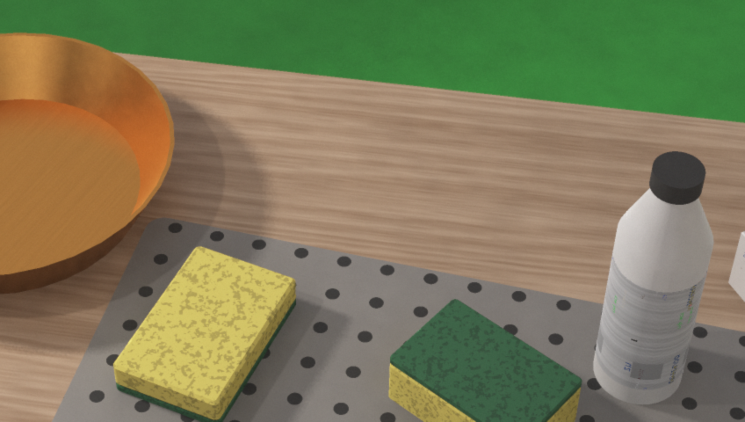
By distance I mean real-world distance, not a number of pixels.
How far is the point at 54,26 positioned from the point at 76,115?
1.292 meters

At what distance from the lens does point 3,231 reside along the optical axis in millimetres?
1131

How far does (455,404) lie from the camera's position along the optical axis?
990mm

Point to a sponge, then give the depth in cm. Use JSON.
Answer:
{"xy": [478, 374], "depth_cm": 100.4}

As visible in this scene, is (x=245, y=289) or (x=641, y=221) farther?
(x=245, y=289)

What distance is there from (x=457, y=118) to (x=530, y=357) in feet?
0.870

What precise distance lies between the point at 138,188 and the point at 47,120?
0.101 meters

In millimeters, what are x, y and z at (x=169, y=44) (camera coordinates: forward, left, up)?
(2439, 301, 246)

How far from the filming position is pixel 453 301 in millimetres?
1043

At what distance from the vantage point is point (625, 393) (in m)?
1.037

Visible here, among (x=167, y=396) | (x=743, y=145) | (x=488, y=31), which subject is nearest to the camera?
(x=167, y=396)

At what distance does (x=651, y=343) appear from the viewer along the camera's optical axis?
0.997 m

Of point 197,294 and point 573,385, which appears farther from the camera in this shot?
point 197,294

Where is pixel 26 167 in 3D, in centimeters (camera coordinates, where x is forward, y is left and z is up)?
(117.5, 24.6, 3.1)

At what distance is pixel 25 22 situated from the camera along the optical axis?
8.100ft

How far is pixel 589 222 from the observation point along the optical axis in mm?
1151

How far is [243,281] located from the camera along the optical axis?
3.523 ft

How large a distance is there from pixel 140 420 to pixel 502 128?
361 millimetres
